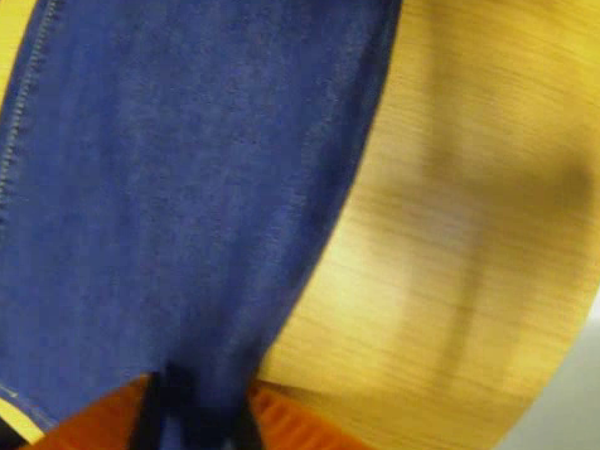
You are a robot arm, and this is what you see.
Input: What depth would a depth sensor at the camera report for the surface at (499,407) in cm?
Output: 11.6
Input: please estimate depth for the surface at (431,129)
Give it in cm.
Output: 12.2
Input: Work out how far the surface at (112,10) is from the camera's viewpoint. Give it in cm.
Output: 15.4
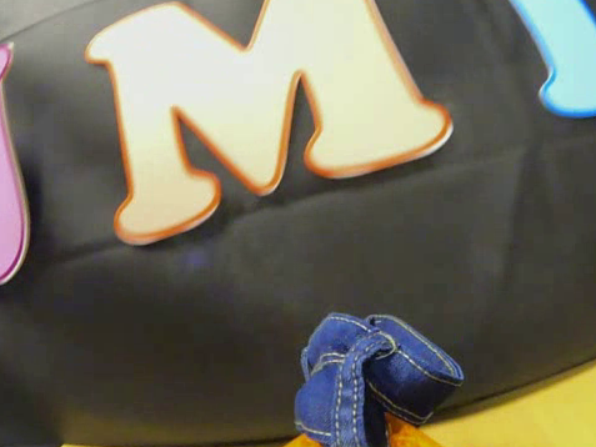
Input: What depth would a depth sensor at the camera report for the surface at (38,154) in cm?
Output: 39.2
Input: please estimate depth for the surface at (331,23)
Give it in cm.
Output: 37.1
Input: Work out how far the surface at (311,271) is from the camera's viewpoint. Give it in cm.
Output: 39.4
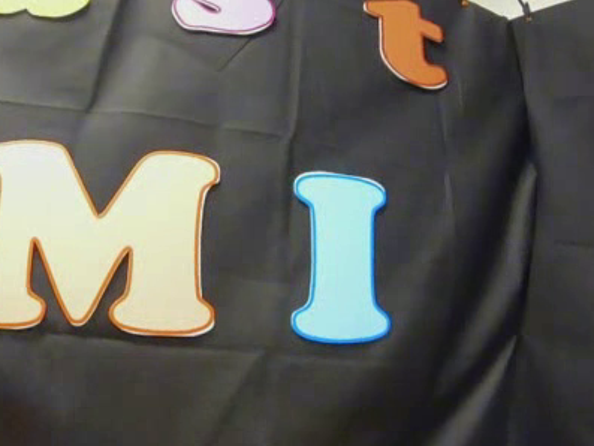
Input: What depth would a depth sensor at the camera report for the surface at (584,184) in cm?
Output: 85.9
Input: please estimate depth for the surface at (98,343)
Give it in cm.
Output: 54.8
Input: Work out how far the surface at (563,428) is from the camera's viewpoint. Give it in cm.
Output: 75.2
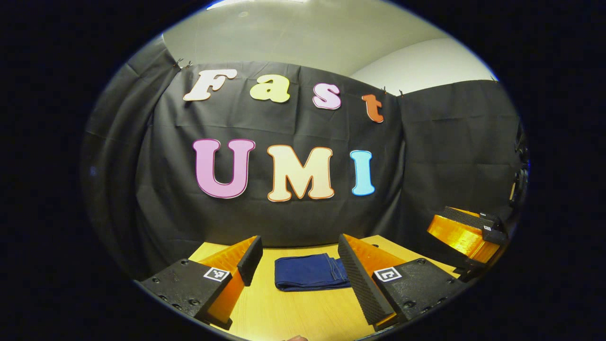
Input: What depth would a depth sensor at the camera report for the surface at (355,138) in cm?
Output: 92.6
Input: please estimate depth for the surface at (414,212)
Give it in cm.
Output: 87.6
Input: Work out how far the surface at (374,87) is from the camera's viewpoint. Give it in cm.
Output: 108.7
